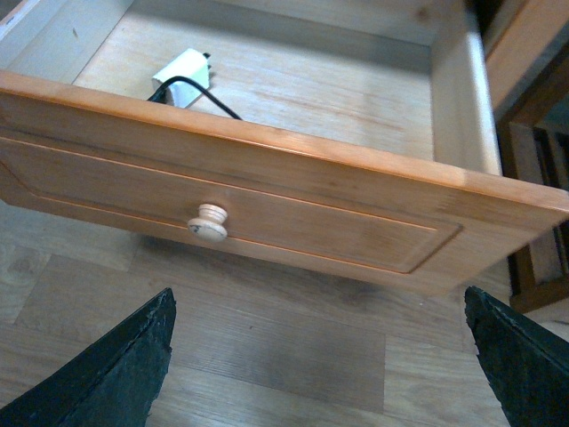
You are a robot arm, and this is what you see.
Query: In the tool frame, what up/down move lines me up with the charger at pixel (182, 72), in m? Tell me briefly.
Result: Move the gripper 0.027m up.
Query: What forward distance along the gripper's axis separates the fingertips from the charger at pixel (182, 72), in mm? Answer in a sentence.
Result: The gripper's remaining advance to be level with the charger at pixel (182, 72) is 245mm.
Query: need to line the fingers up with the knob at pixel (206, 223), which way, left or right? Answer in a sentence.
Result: The lateral correction needed for the knob at pixel (206, 223) is to the left.
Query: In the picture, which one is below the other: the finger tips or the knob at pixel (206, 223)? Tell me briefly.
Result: The finger tips appear below the knob at pixel (206, 223) in the picture.
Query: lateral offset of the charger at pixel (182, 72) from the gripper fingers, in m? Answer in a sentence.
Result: Compared with the fingertips, the charger at pixel (182, 72) sits off to the side by 0.096m to the left.
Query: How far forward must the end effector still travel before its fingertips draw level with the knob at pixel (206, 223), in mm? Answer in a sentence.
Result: The knob at pixel (206, 223) lies ahead of the gripper tips, along the gripper axis, by 110mm.
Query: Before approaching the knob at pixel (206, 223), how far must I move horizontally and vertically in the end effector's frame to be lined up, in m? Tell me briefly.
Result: It's 0.056m to the left and 0.042m down.
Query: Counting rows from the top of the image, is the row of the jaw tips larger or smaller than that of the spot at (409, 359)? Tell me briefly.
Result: The row number is smaller for the jaw tips.
